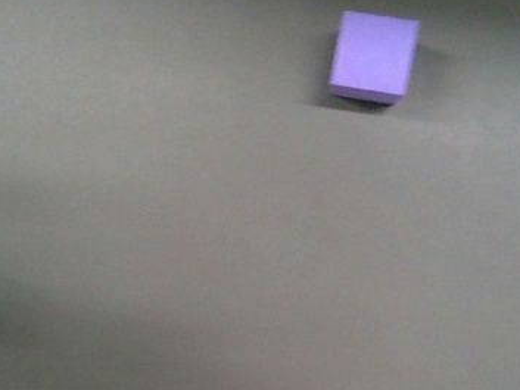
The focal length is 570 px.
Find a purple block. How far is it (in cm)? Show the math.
Pixel: (376, 46)
Opposite edges: (336, 50), (412, 64)
Size in pixels = √((412 − 336)² + (64 − 50)²) = 77 px
Real size ≈ 6.3 cm
Distance = focal length × real size / size in pixels = 570 × 6.3 / 77 = 46.6 cm
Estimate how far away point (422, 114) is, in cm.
52.8
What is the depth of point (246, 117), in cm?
54.4
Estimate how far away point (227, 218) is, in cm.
56.1
